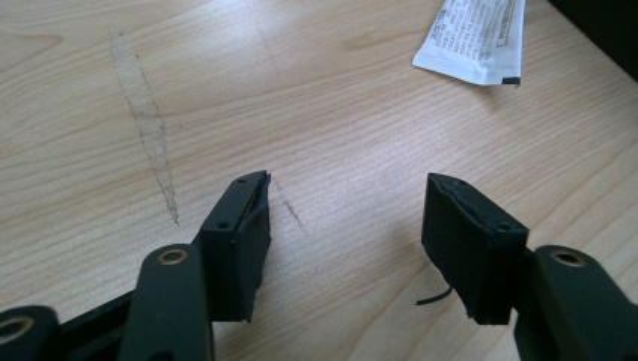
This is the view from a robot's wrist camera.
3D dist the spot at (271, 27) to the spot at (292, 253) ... 10 centimetres
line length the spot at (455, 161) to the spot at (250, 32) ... 10 centimetres
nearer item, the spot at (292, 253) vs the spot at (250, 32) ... the spot at (292, 253)
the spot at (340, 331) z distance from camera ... 10 centimetres
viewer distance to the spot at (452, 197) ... 8 centimetres
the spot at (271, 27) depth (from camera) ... 15 centimetres
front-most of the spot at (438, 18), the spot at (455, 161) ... the spot at (455, 161)
